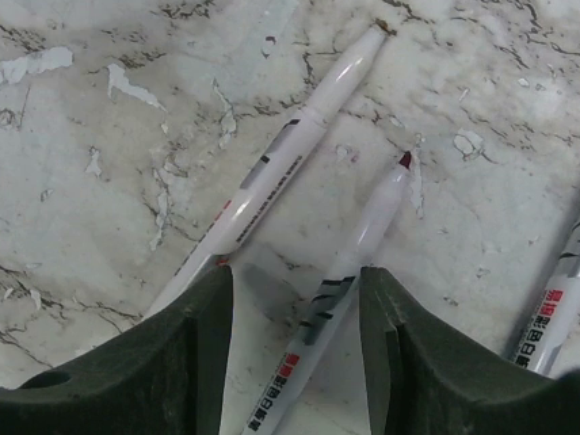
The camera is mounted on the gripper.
measured distance the spot at x=470, y=83 to the uncapped pen seen at x=371, y=220: 5 centimeters
range the spot at x=519, y=353 to the spot at x=208, y=71: 12 centimeters
depth of the uncapped pen seen at x=371, y=220: 15 centimeters
depth to the spot at x=190, y=363: 9 centimeters
the spot at x=208, y=71 depth value: 15 centimeters
